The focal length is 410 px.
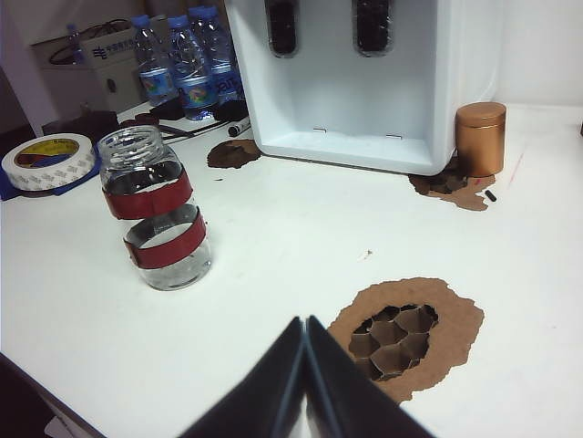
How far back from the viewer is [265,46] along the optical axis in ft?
1.607

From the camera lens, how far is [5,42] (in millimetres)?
1904

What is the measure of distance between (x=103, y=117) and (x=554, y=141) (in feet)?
2.046

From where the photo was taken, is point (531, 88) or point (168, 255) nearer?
point (168, 255)

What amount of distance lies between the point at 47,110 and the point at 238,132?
1.849m

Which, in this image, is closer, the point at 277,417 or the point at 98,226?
the point at 277,417

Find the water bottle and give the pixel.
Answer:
(155, 211)

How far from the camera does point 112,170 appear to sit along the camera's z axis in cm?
30.0

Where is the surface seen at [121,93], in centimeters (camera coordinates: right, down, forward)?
(-75.5, -53.7, 179.7)

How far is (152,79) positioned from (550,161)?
2.291 ft

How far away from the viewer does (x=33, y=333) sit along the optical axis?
1.108 ft

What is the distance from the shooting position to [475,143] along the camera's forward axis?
16.57 inches

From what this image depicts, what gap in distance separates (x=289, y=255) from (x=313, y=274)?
0.036 m

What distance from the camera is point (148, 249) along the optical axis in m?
0.325

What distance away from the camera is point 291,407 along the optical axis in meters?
0.072

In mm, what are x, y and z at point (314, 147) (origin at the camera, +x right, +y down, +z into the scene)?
(23, -88, 515)

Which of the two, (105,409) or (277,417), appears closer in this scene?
(277,417)

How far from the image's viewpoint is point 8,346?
1.079 feet
